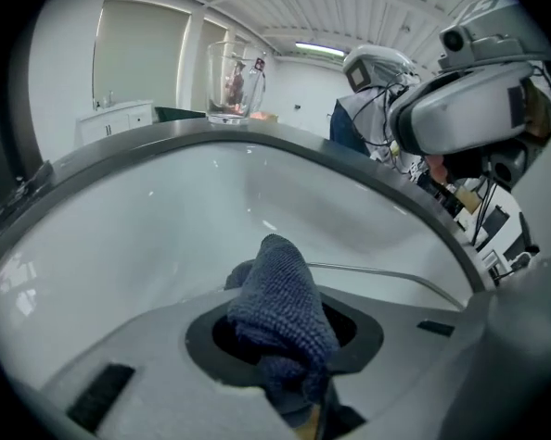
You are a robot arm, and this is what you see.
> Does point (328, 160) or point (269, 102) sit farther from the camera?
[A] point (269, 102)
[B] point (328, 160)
A
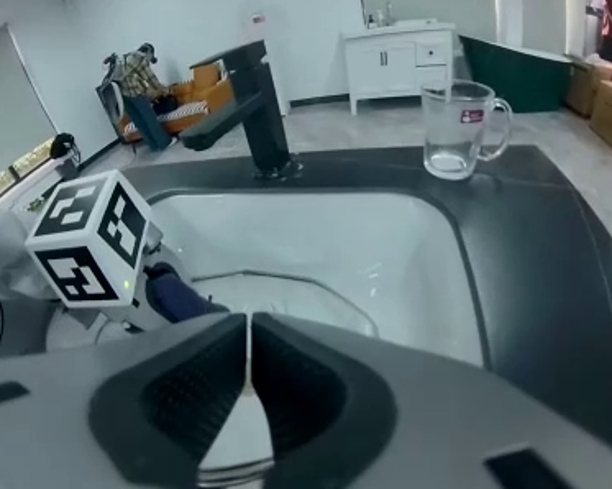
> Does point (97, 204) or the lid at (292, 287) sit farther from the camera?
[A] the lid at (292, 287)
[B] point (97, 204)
A
